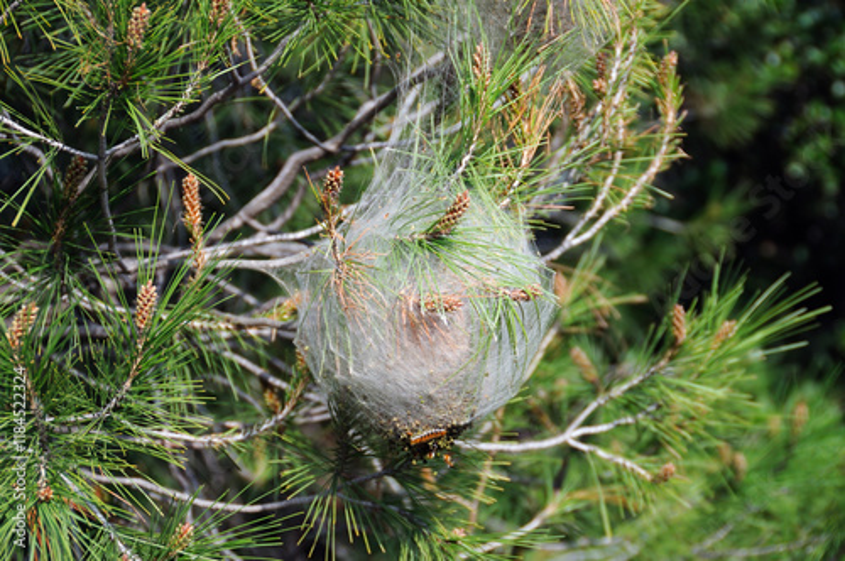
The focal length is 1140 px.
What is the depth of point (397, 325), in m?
0.624
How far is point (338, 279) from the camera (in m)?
0.613
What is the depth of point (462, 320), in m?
0.633
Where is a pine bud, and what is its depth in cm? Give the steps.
Location: (193, 206)
Edges: (190, 174), (195, 240)
Size in pixels = sqrt((195 - 190)^2 + (240 - 174)^2) = 66 px
Real size ≈ 3.7 cm
Depth = focal length * real size / size in pixels = 1140 * 3.7 / 66 = 63.9 cm
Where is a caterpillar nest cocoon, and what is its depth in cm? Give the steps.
Location: (421, 308)
Edges: (387, 436), (455, 186)
Size in pixels = sqrt((455 - 387)^2 + (436 - 186)^2) = 259 px
Real size ≈ 14.5 cm
Depth = focal length * real size / size in pixels = 1140 * 14.5 / 259 = 63.8 cm
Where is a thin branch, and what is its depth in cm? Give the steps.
Location: (321, 151)
Edges: (210, 239), (443, 54)
Size in pixels = sqrt((443 - 210)^2 + (239 - 54)^2) = 298 px
Real size ≈ 20.4 cm
Depth = focal length * real size / size in pixels = 1140 * 20.4 / 298 = 78.0 cm
